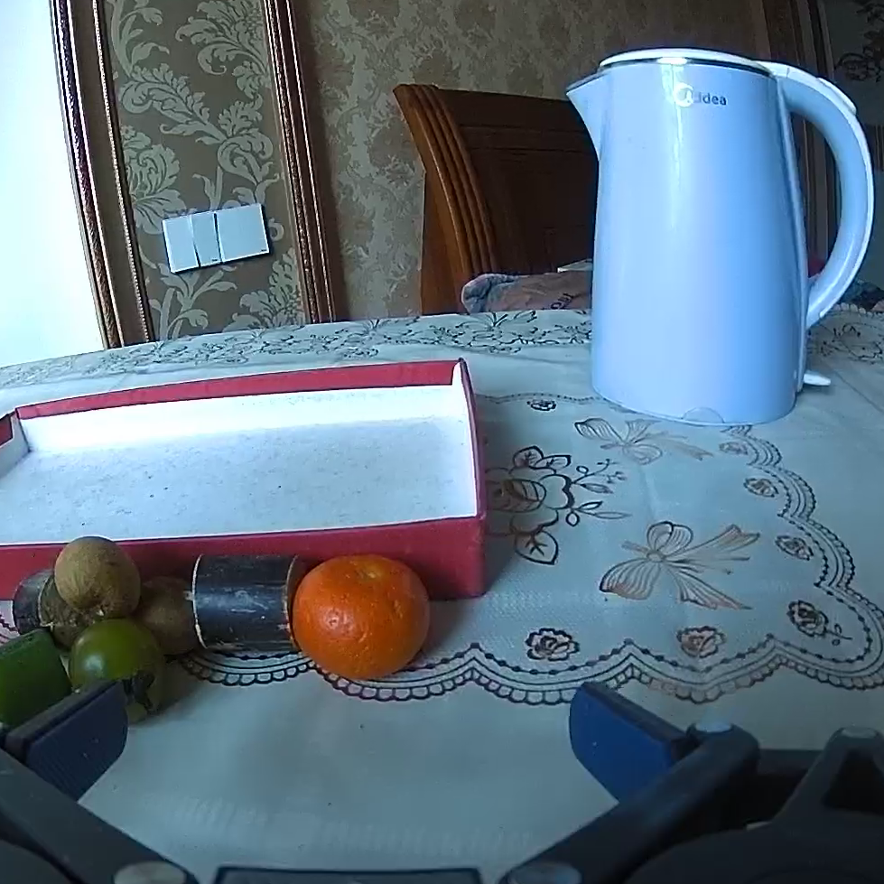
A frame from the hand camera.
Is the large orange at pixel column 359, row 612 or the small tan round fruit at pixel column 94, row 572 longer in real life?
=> The large orange.
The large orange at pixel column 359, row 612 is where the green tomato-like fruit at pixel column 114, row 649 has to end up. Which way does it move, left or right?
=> Right.
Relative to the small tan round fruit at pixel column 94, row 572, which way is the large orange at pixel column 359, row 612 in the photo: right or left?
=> Right.
